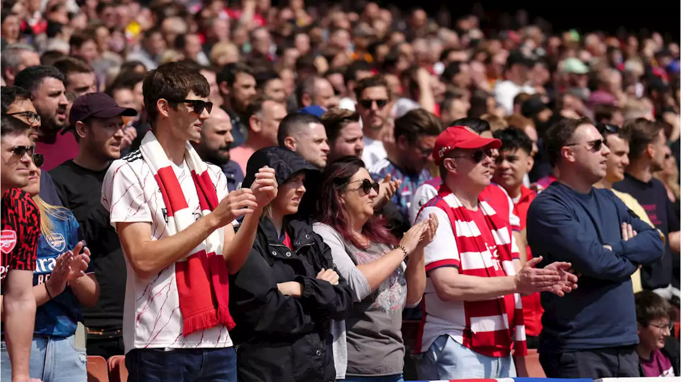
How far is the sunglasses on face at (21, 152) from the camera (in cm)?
832.0
